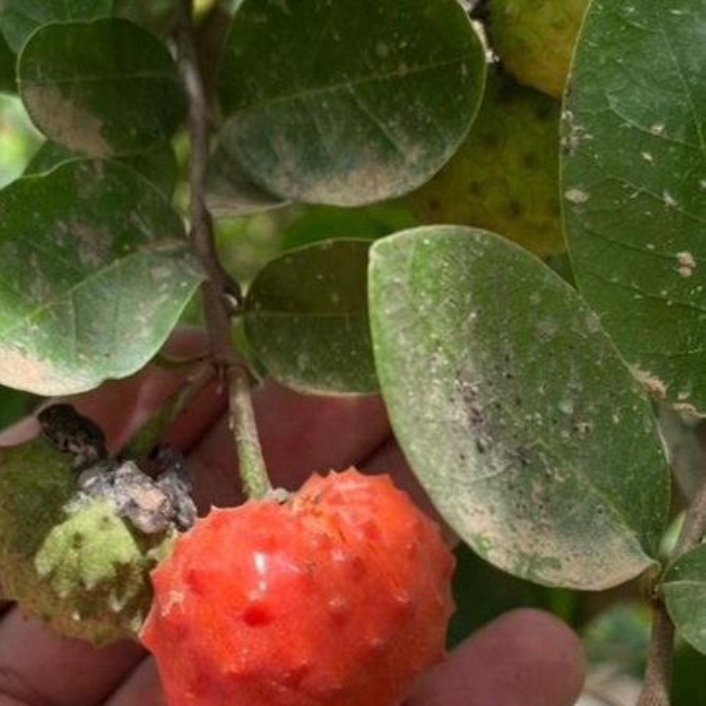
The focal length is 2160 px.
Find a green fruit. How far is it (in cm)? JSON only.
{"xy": [65, 546], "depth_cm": 36.9}
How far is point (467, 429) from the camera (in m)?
0.313
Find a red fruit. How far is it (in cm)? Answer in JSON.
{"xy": [301, 615], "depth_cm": 34.3}
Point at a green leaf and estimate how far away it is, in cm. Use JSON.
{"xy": [514, 407], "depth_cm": 31.8}
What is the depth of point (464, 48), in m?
0.359
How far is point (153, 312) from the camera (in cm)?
36.8
